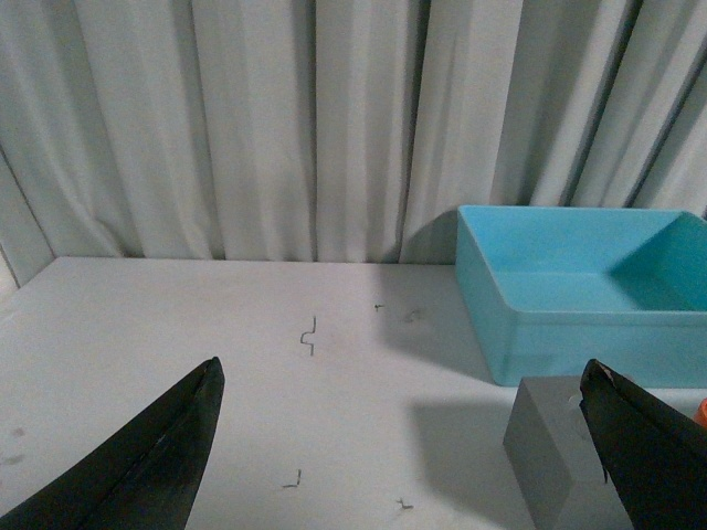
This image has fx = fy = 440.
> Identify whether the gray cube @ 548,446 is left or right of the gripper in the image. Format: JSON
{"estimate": "right"}
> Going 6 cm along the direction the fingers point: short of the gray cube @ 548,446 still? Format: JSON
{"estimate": true}
